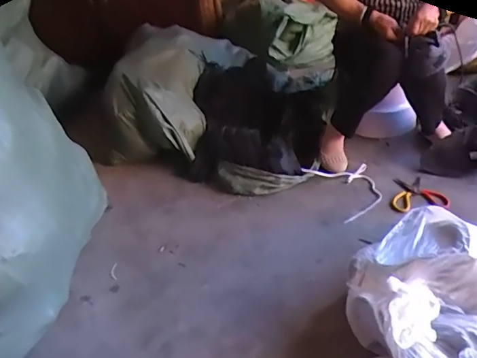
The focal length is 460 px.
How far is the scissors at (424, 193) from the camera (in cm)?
140.5
